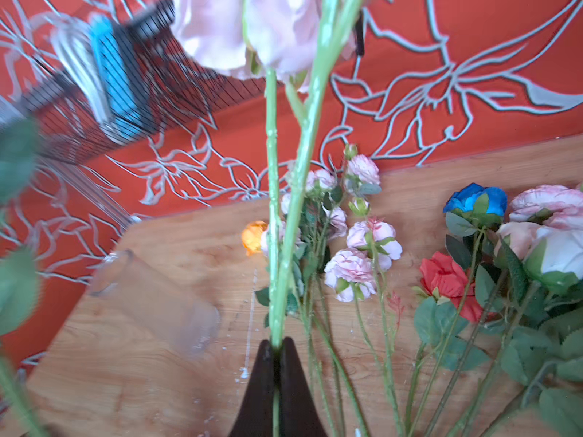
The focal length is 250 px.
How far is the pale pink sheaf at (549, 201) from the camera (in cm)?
30.8
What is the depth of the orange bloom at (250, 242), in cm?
47.9
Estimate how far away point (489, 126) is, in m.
0.432
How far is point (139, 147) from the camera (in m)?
0.630
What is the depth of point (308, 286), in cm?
39.7
